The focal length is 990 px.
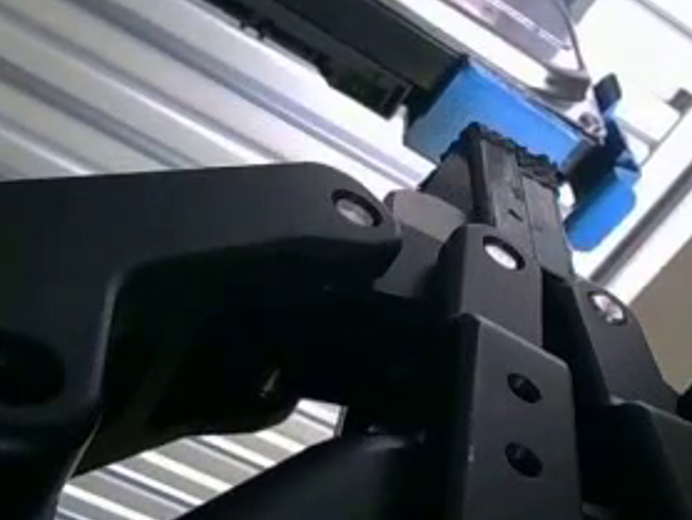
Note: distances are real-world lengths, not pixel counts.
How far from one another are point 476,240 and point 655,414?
0.032m

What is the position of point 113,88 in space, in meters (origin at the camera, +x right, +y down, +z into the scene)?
(-0.082, -0.061, 0.359)

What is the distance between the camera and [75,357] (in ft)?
0.256

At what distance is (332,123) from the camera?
360mm

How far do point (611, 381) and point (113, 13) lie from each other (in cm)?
27.8

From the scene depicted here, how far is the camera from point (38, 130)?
373 millimetres

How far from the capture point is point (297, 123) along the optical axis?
0.360 meters

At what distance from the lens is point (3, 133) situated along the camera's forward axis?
0.375 m

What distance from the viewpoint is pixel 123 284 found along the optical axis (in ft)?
0.288

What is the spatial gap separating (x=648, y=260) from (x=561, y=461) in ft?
0.990

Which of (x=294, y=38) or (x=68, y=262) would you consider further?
(x=294, y=38)

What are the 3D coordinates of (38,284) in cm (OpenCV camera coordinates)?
(-2.4, 0.2, 8.3)

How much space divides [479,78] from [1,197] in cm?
10.8

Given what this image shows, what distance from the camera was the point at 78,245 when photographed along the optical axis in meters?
0.089

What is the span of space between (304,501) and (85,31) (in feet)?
0.976

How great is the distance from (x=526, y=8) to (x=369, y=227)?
110 millimetres

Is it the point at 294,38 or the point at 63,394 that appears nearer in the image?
the point at 63,394

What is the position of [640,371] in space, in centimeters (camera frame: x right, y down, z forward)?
(3.5, 1.3, 11.4)

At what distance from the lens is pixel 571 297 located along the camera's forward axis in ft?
0.403

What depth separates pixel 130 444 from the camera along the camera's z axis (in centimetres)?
10.3
